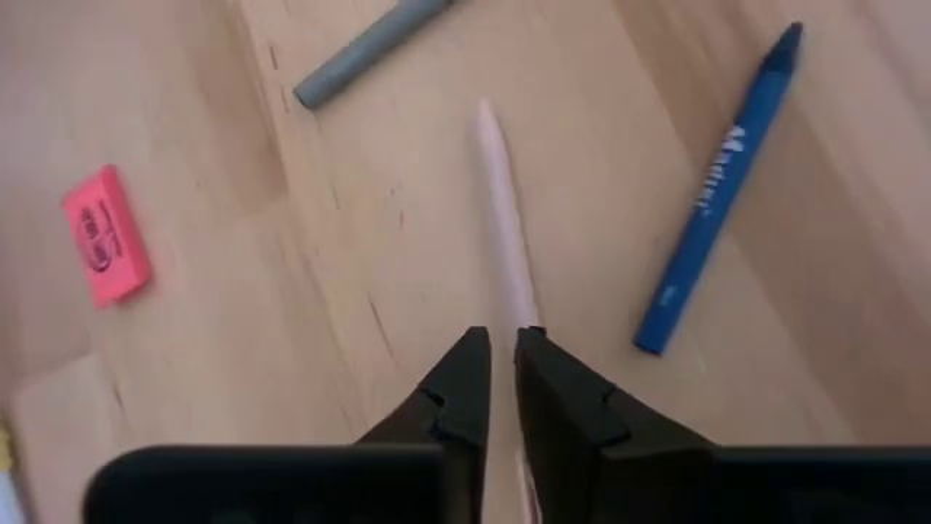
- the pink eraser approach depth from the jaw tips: 6 cm
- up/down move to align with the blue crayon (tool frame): 3 cm up
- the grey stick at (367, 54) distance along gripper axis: 6 cm
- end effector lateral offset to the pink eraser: 13 cm left
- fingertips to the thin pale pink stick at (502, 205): 4 cm
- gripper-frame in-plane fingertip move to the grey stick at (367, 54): 4 cm left and 7 cm up
